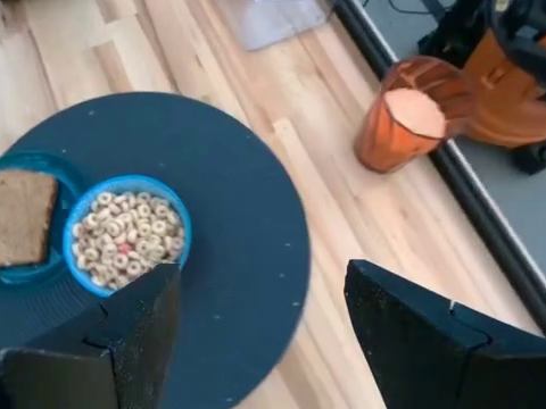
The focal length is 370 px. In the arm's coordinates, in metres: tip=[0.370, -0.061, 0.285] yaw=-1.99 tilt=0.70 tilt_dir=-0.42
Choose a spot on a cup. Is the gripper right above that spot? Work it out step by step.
Cup: pixel (400, 132)
Spot straight below the gripper: (242, 318)
Gap right in the picture ≈ 0.147 m
Gap up in the picture ≈ 0.162 m
Picture right, in the arm's axes = (cos(yaw), sin(yaw)) = (cos(-1.99), sin(-1.99)) = (-0.407, -0.913)
Picture up, in the arm's axes = (-sin(yaw), cos(yaw)) = (0.913, -0.407)
Move = gap right * picture right + gap up * picture up = 0.147 * (-0.407, -0.913) + 0.162 * (0.913, -0.407) = (0.088, -0.200) m
Goal = tip + move = (0.370, -0.061) + (0.088, -0.200) = (0.458, -0.261) m
Distance to move = sqrt(0.088^2 + (-0.200)^2) = 0.219 m
Lined up (within 0.02 m)? 0.219 >= 0.02, so no
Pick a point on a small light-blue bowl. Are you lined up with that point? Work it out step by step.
Small light-blue bowl: pixel (135, 183)
Spot straight below the gripper: (242, 318)
Gap right in the picture ≈ -0.107 m
Gap up in the picture ≈ 0.127 m
Picture right, in the arm's axes = (cos(yaw), sin(yaw)) = (cos(-1.99), sin(-1.99)) = (-0.407, -0.913)
Picture up, in the arm's axes = (-sin(yaw), cos(yaw)) = (0.913, -0.407)
Move = gap right * picture right + gap up * picture up = -0.107 * (-0.407, -0.913) + 0.127 * (0.913, -0.407) = (0.160, 0.046) m
Goal = tip + move = (0.370, -0.061) + (0.160, 0.046) = (0.530, -0.015) m
Distance to move = sqrt(0.160^2 + 0.046^2) = 0.166 m
Lined up (within 0.02 m)? 0.166 >= 0.02, so no
